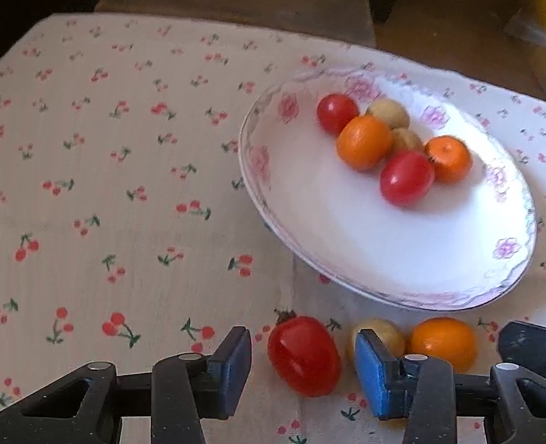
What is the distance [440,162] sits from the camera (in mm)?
254

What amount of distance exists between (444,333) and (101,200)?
7.49 inches

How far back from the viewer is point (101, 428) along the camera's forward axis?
0.071 meters

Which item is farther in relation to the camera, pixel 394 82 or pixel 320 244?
pixel 394 82

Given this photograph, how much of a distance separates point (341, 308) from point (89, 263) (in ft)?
0.428

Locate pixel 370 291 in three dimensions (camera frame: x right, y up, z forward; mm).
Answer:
(43, -30, 179)

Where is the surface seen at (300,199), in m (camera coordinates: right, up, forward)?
(0.016, 0.013, 0.237)

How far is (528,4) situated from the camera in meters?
0.983

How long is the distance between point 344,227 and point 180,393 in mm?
165

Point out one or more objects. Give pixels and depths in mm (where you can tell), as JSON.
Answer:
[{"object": "longan", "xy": [387, 337]}, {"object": "white flowered plate", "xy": [364, 250], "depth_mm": 226}, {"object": "tangerine", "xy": [445, 342], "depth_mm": 175}, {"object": "red tomato", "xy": [304, 356], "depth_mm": 169}]

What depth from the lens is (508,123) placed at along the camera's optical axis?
34.2cm

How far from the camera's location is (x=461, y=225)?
9.74 inches

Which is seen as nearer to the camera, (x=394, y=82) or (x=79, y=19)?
(x=394, y=82)

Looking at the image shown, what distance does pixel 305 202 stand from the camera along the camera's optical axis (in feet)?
0.777

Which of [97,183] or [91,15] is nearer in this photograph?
[97,183]

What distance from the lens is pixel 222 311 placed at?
0.198 metres

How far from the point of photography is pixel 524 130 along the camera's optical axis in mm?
341

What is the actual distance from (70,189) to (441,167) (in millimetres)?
227
